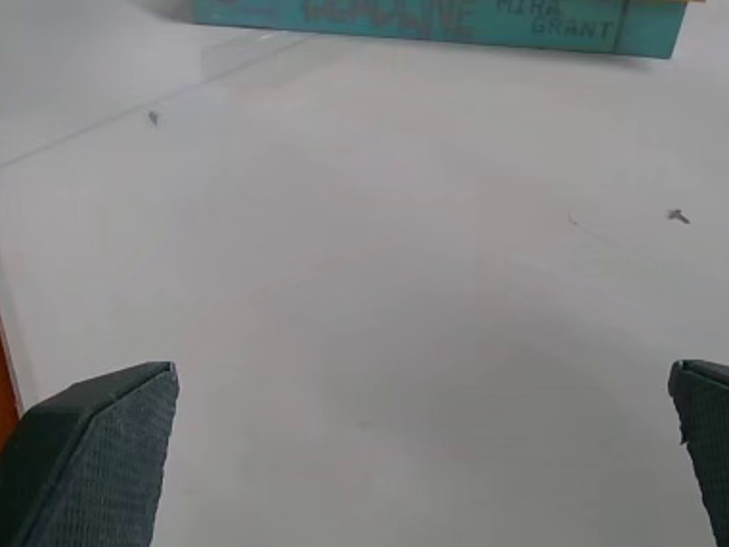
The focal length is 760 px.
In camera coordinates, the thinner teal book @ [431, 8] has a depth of 14.4 inches.
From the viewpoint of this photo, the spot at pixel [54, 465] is 2.6 inches away.
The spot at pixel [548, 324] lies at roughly 8.7 inches from the camera.
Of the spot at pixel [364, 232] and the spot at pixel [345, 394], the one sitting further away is the spot at pixel [364, 232].
